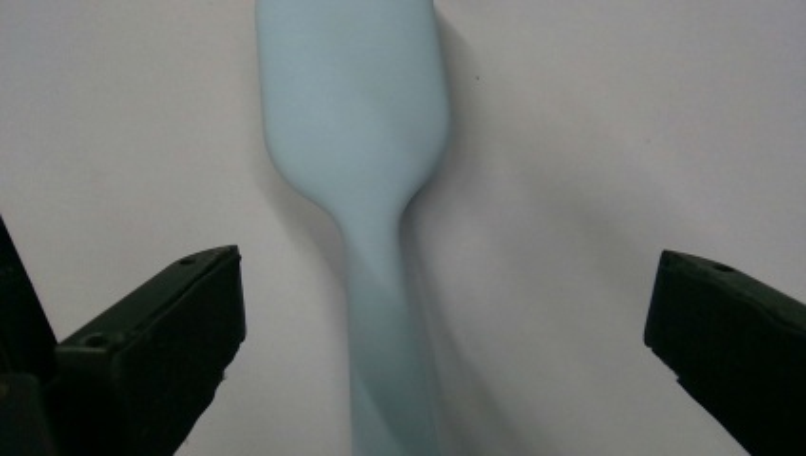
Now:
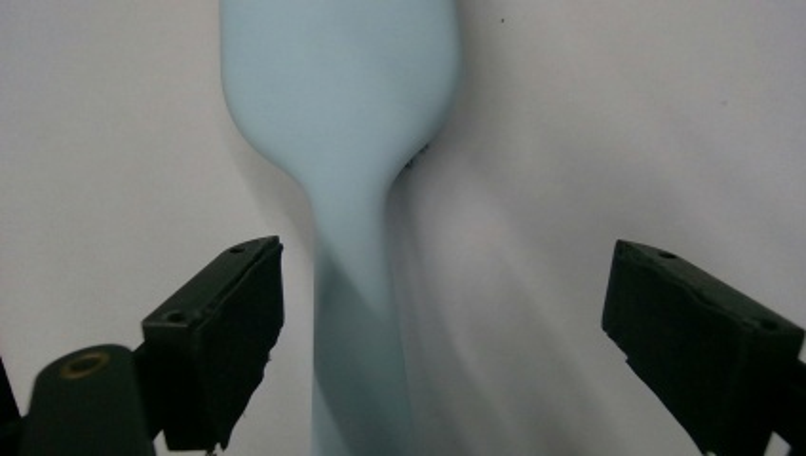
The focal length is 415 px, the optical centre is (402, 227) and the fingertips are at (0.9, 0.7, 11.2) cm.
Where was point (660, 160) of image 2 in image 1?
[605, 185]
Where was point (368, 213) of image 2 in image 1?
[385, 233]
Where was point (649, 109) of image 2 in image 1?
[594, 146]
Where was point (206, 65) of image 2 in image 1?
[235, 119]
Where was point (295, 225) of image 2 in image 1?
[319, 248]
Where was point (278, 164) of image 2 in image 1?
[313, 200]
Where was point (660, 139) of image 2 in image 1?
[604, 169]
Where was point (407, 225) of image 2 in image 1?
[412, 243]
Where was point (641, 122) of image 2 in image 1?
[589, 156]
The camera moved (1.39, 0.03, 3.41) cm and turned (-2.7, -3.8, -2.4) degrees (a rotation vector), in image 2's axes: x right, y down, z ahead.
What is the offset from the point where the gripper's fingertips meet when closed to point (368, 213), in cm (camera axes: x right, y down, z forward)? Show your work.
Same point in image 1: (385, 233)
Lens distortion: small
With the camera's turn undone = (385, 233) rotated by (2.7, 3.8, 2.4) degrees = (413, 213)
Parallax in x = 413 - 368 = 45 px
Pixels from centre = 413 - 402 = 11 px
Depth = (focal length × move right - pixels from centre × move ahead) / parallax = (415 × 1.39 - 11 × 3.41) / 45 = (576.85 - 37.51) / 45 = 539.34 / 45 = 12.0 cm
Right of the camera = (x - centre x) × depth / focal length = (368 - 402) × 12.0 / 415 = -1.0 cm
Down from the camera = (y - centre y) × depth / focal length = (213 - 227) × 12.0 / 415 = -0.4 cm
Offset = (right, down, depth) - fingertips = (-1.0, -0.4, 12.0) - (0.9, 0.7, 11.2) = (-1.9, -1.1, 0.8) cm
If I closed now, would that point be between the fingertips? maybe
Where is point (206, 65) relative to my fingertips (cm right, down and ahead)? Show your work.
Same point in image 1: (235, 119)
Lens distortion: small
With the camera's turn undone = (235, 119) rotated by (2.7, 3.8, 2.4) degrees = (269, 94)
Parallax in x = 269 - 206 = 63 px
Pixels from centre = 269 - 402 = -133 px
Depth = (focal length × move right - pixels from centre × move ahead) / parallax = (415 × 1.39 - (-133) × 3.41) / 63 = (576.85 - (-453.53)) / 63 = 1030.38 / 63 = 16.4 cm
Right of the camera = (x - centre x) × depth / focal length = (206 - 402) × 16.4 / 415 = -7.7 cm
Down from the camera = (y - centre y) × depth / focal length = (65 - 227) × 16.4 / 415 = -6.4 cm
Offset = (right, down, depth) - fingertips = (-7.7, -6.4, 16.4) - (0.9, 0.7, 11.2) = (-8.6, -7.1, 5.2) cm
If I closed now, would that point be between the fingertips? no
